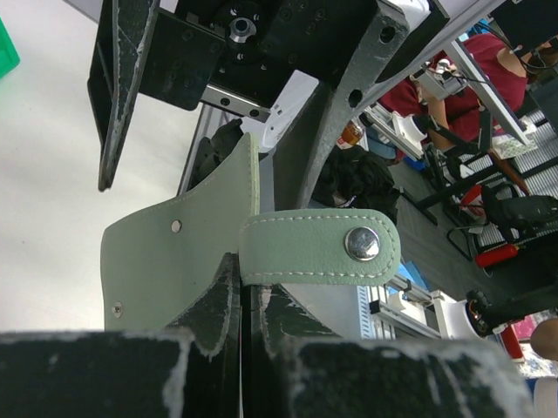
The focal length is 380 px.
> Of the two, the surface at (443, 87) and the surface at (9, 230), which one is farther back?
surface at (443, 87)
> Is the surface at (110, 44) more than 4 inches from where the picture was taken? True or false?
true
> From the camera, how far is the surface at (411, 254)? Report lengths in inches. Leave out the unit.
124.3
> Work out how far the surface at (110, 44) is from the surface at (467, 192). Report lengths in inches. Leave out the unit.
181.3
> Report the depth value at the surface at (467, 192). Report lengths in inches. Leave out the unit.
167.5
> If I'm looking through this camera, how far away is the surface at (360, 306)? Report lengths in inches. Leave out the unit.
33.5
